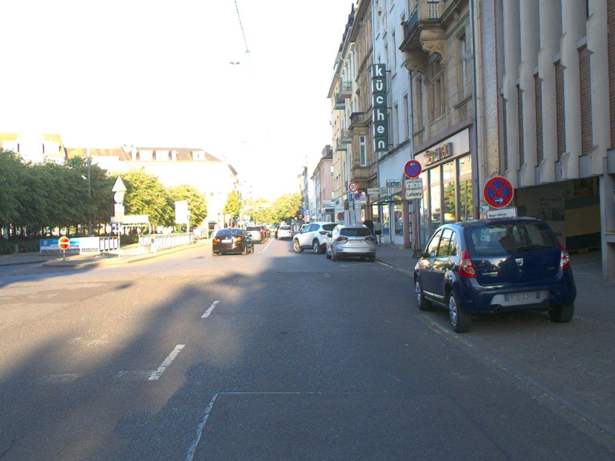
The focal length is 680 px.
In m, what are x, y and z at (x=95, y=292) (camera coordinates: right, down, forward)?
(-5.32, 1.48, 16.90)

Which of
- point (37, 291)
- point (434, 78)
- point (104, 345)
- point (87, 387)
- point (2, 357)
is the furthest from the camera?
point (434, 78)

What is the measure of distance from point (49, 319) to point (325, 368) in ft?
21.4

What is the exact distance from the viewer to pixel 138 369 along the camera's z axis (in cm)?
724

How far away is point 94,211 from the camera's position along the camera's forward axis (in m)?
62.3

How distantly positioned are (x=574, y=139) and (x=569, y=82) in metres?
1.22

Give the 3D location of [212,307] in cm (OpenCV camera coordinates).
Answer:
(-178, 137, 1265)

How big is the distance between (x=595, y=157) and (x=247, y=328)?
8213mm

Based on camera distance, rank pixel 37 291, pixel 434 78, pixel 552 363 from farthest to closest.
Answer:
pixel 434 78 → pixel 37 291 → pixel 552 363

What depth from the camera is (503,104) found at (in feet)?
66.8

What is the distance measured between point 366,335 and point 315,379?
283cm

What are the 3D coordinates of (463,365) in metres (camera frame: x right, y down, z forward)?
(1.75, 1.44, 7.64)

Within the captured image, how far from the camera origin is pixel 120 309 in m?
12.9

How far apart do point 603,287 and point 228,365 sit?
337 inches

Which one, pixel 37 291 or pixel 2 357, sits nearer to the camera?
pixel 2 357

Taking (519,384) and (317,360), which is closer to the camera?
(519,384)

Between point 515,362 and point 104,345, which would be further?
point 104,345

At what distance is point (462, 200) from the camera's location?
82.2 ft

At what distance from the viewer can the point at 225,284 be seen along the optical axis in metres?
17.7

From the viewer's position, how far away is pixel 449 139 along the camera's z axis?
26123mm

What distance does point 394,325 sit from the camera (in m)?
10.5

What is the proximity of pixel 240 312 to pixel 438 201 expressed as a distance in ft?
65.1

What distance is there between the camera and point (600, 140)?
1384 centimetres
